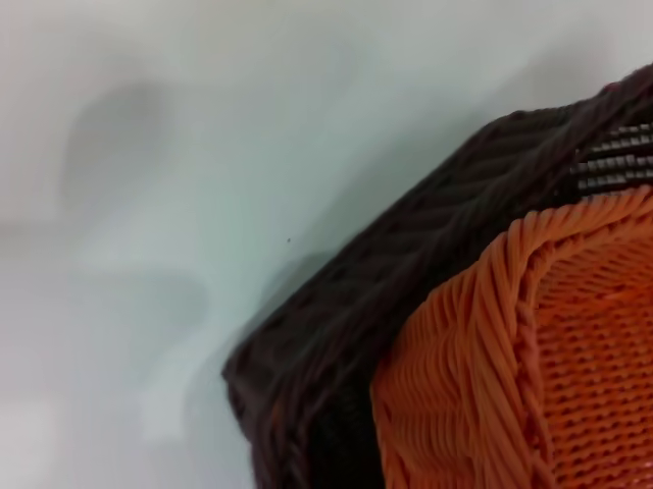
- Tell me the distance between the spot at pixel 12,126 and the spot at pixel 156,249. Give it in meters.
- 0.071 m
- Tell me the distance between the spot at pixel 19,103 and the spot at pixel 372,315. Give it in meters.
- 0.148 m
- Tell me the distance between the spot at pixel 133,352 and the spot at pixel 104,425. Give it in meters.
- 0.033 m
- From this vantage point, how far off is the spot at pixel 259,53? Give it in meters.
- 0.273 m
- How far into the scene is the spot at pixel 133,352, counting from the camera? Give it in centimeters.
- 26.5 cm
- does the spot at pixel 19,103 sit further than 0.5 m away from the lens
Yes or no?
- No
